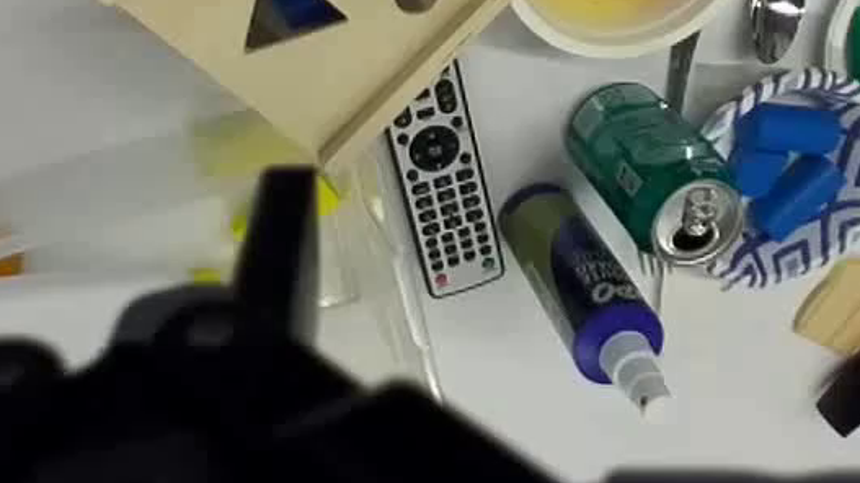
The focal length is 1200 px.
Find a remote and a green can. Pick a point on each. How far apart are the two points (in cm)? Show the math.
Remote: pixel (436, 155), depth ~ 69.7 cm
Green can: pixel (653, 167), depth ~ 63.8 cm
Gap across the image ~ 11.4 cm
Depth gap = 69.7 - 63.8 = 5.9 cm
Straight-line distance = sqrt(gap across the image**2 + depth gap**2) = sqrt(11.4**2 + 5.9**2) = 12.8 cm
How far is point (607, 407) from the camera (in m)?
0.846
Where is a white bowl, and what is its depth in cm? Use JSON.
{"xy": [594, 25], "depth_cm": 65.8}
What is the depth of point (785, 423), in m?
0.895
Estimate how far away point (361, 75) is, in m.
0.532
